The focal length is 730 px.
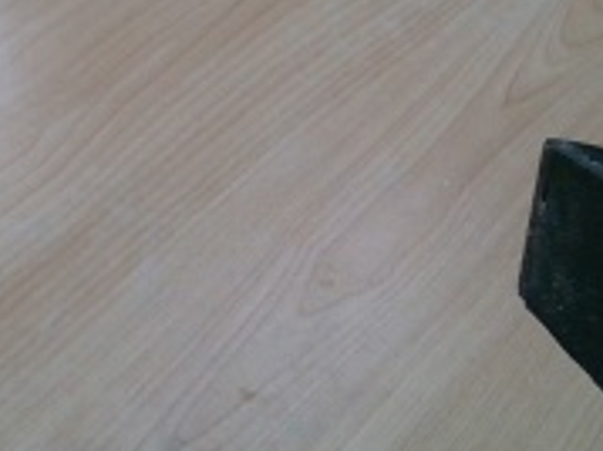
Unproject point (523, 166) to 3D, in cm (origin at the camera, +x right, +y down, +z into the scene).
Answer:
(8.3, -2.3, 30.0)

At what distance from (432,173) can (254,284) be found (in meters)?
0.09

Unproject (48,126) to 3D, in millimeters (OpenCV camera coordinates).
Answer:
(-110, -43, 303)

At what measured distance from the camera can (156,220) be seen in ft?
0.91

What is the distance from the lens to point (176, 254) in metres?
0.27

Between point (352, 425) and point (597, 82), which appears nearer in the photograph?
point (352, 425)

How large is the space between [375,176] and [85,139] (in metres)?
0.12

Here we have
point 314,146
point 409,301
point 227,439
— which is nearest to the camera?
point 227,439

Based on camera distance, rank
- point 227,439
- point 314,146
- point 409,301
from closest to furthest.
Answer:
1. point 227,439
2. point 409,301
3. point 314,146

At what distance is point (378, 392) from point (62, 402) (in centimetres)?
10.2

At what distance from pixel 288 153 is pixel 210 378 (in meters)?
0.10

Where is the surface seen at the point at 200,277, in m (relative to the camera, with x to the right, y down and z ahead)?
(-0.037, 0.019, 0.265)

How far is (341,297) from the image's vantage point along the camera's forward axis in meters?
0.26

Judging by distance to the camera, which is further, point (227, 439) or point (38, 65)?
point (38, 65)

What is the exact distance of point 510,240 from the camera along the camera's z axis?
280mm

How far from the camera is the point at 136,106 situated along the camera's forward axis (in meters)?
0.31

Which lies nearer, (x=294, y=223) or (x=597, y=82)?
(x=294, y=223)

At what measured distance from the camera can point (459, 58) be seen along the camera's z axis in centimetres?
33.3

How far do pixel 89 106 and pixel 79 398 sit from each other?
0.14 m

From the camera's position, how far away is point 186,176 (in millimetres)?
291

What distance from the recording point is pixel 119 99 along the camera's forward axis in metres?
0.31

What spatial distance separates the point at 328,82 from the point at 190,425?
161 millimetres

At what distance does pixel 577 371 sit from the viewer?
253mm
